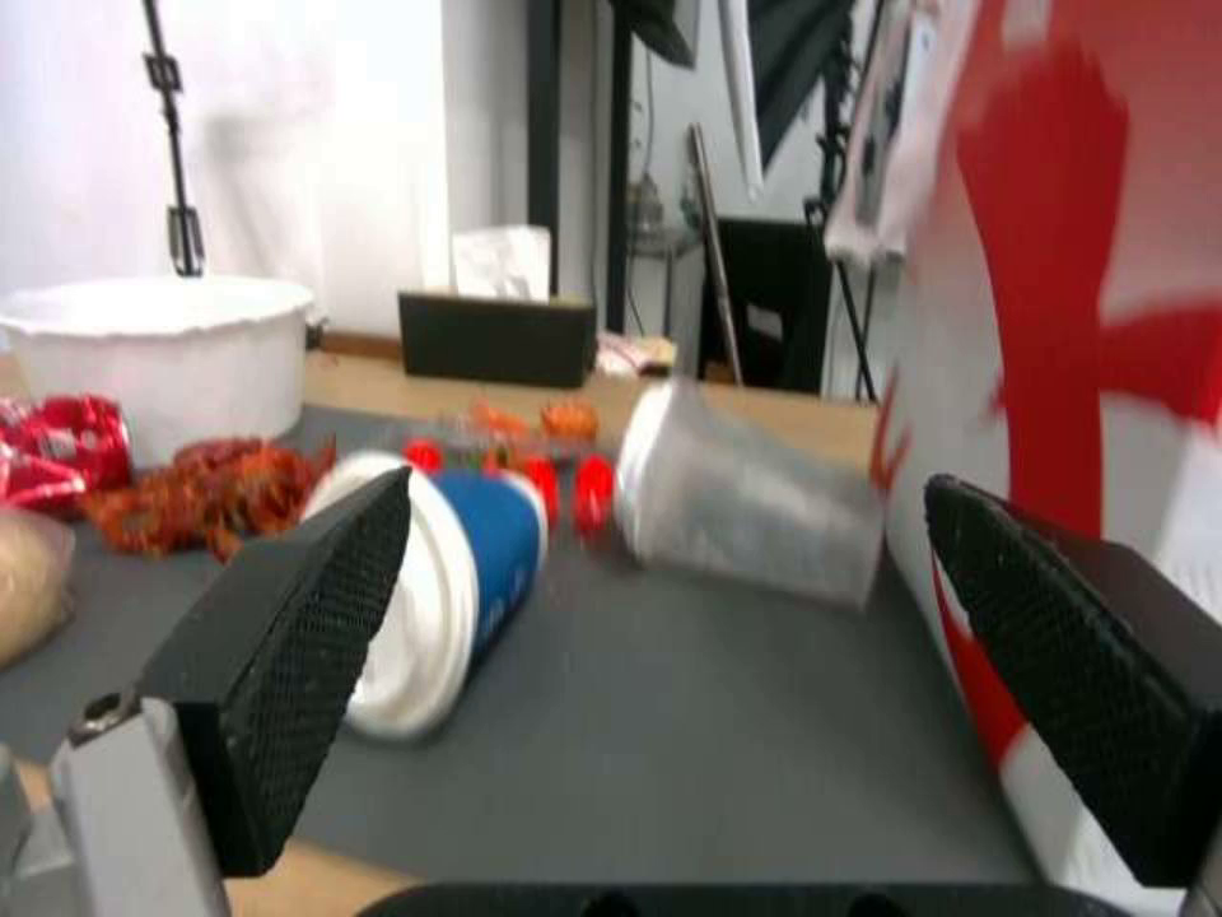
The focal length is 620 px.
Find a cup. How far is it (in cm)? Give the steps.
Location: (714, 498)
Edges: (617, 462), (883, 517)
Apparent size = sqrt((883 - 617)**2 + (517 - 462)**2) = 272 px
True size ~ 15.5 cm
Distance = focal length * true size / apparent size = 620 * 15.5 / 272 = 35.3 cm
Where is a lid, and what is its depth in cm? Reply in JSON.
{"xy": [414, 673], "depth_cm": 24.8}
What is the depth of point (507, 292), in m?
0.775
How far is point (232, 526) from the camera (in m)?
0.408
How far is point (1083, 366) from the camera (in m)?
0.211
